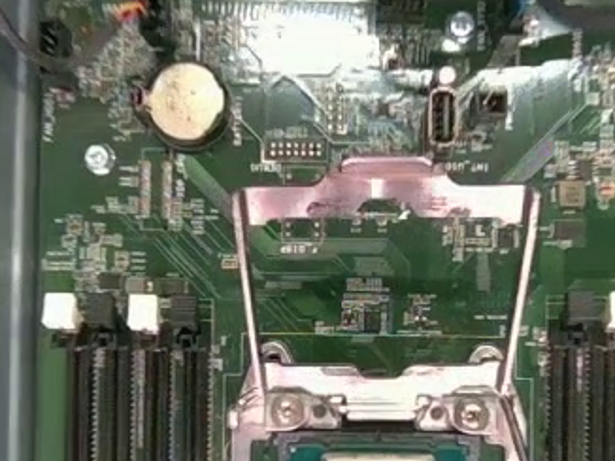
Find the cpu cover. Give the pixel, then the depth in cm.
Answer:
(380, 199), 19.0 cm

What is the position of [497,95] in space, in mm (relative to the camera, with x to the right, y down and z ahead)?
(48, -34, 190)

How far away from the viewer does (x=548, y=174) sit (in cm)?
19.4

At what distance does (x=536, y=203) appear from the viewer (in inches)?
7.42

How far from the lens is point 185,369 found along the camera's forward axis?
19.1 cm

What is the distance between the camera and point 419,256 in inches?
7.64

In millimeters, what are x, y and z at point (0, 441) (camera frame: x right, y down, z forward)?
(-76, 52, 185)

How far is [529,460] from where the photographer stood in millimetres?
186

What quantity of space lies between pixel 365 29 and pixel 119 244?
0.086m

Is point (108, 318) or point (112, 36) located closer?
point (108, 318)

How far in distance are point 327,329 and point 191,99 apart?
2.70 inches

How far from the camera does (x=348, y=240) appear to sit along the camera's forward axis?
196mm

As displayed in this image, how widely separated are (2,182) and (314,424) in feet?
0.321

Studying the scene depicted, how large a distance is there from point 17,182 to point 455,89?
0.379 feet

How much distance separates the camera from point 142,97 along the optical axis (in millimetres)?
195

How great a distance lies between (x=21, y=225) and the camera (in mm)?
196
